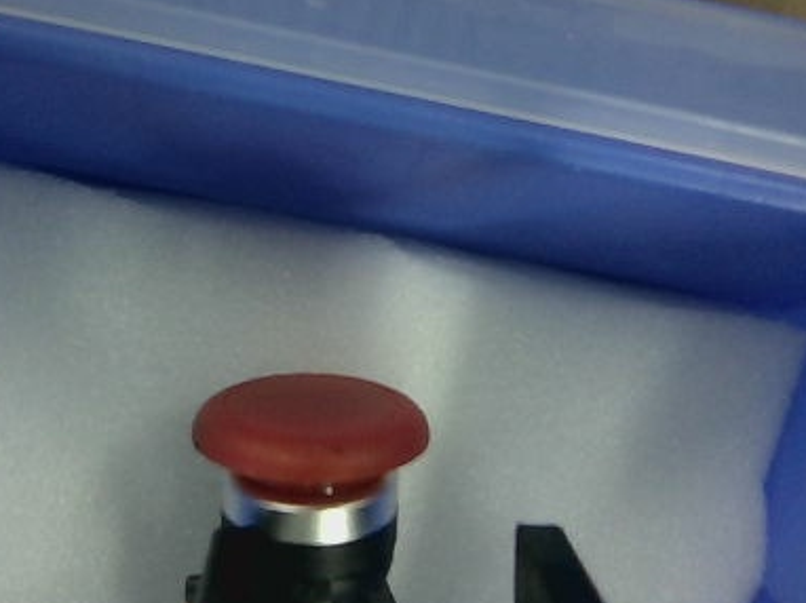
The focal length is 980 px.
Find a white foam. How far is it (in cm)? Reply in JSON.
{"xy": [30, 498], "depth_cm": 18.3}
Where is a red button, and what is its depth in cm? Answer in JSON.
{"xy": [306, 439], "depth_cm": 15.0}
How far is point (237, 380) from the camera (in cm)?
18.3
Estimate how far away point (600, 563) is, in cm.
19.1
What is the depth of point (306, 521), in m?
0.148
